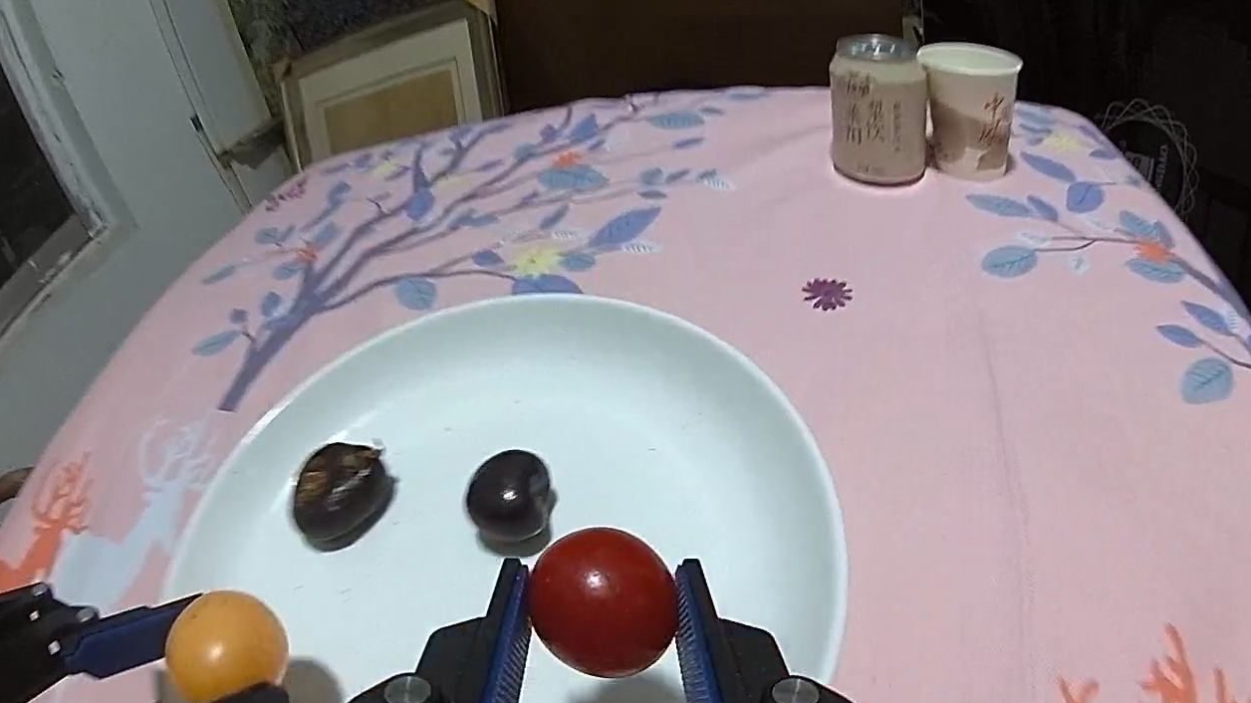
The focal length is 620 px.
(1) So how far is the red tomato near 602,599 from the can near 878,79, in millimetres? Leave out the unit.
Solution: 349
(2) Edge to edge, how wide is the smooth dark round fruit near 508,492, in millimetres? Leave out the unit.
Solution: 31
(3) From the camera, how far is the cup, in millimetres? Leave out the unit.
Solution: 285
